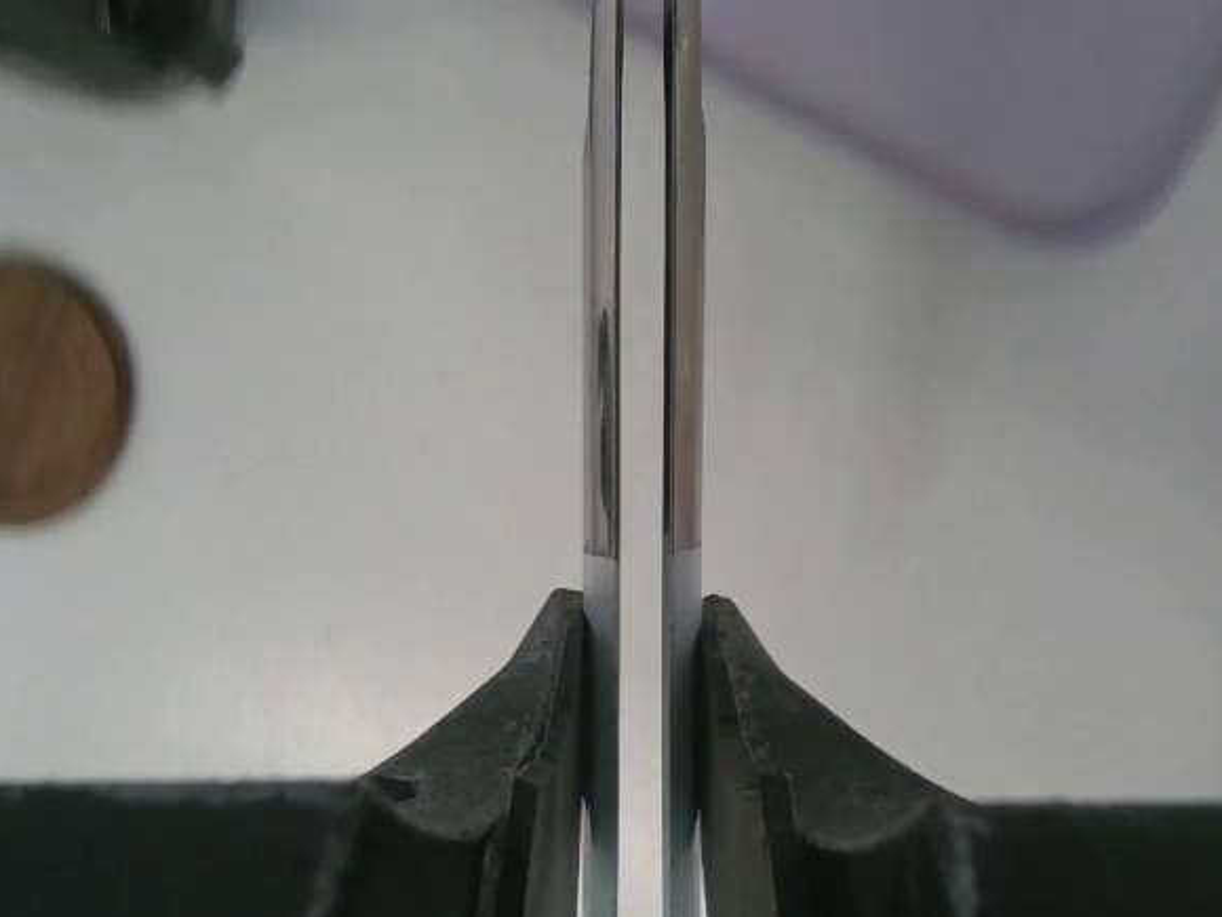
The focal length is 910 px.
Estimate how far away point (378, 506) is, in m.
0.296
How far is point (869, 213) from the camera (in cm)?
27.4
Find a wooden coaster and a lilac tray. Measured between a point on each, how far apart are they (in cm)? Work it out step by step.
Wooden coaster: pixel (3, 380), depth ≈ 30.0 cm
Lilac tray: pixel (1039, 104), depth ≈ 26.7 cm
Offset in the image plane ≈ 34.0 cm
Depth offset = 30.0 - 26.7 = 3.3 cm
Straight-line distance = sqrt(offset in the image plane^2 + depth offset^2) = sqrt(34.0^2 + 3.3^2) = 34.2 cm
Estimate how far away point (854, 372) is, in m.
0.278
